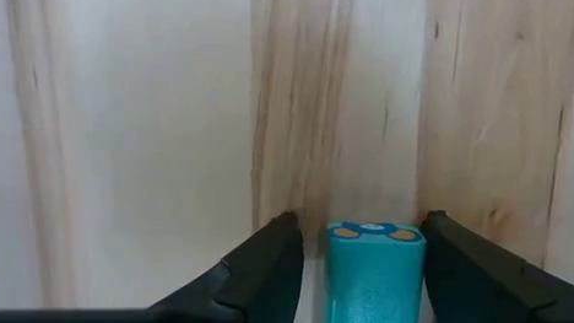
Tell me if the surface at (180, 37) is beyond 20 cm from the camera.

No

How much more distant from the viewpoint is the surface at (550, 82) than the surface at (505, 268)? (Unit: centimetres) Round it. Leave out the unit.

2

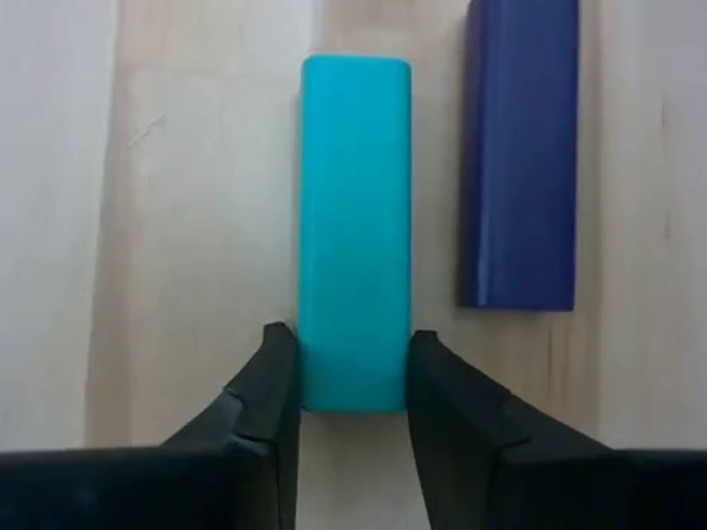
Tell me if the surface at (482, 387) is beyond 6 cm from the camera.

Yes

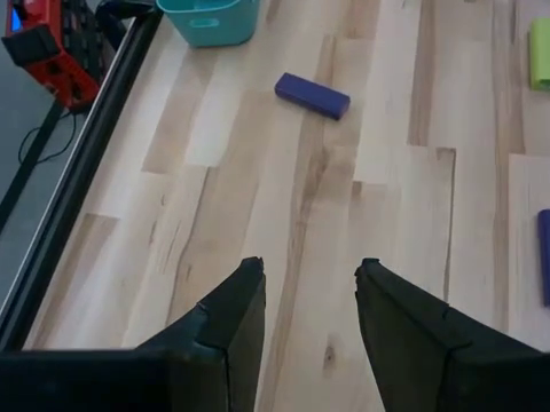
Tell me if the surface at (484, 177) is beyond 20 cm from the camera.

Yes

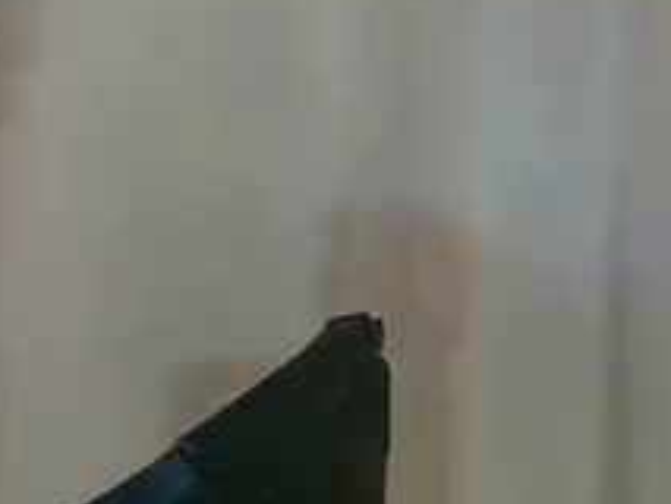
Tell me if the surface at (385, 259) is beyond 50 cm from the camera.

No

